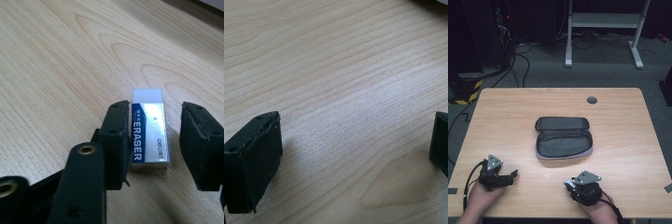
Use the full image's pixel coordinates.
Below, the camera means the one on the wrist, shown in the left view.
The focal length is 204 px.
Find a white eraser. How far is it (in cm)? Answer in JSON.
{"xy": [149, 128], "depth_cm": 9.0}
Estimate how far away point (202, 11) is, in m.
0.166
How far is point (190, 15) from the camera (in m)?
0.164
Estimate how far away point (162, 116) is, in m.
0.093
